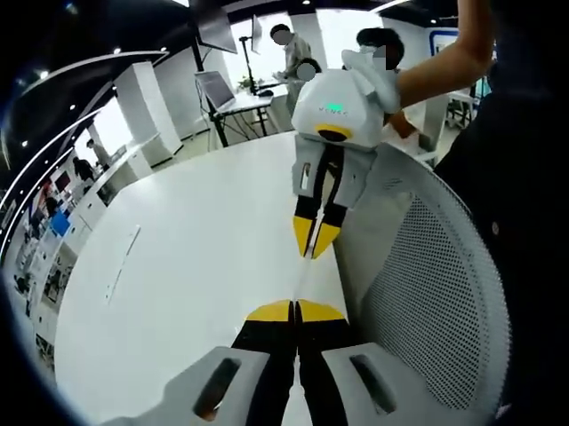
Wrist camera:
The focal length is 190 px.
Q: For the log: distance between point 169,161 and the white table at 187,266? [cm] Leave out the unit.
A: 408.0
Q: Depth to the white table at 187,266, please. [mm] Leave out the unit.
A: 340
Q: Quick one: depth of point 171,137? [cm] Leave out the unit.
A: 354.2
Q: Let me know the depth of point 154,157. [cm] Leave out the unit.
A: 340.6
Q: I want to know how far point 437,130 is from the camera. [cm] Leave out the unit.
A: 72.0
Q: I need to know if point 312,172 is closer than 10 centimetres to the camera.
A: No.
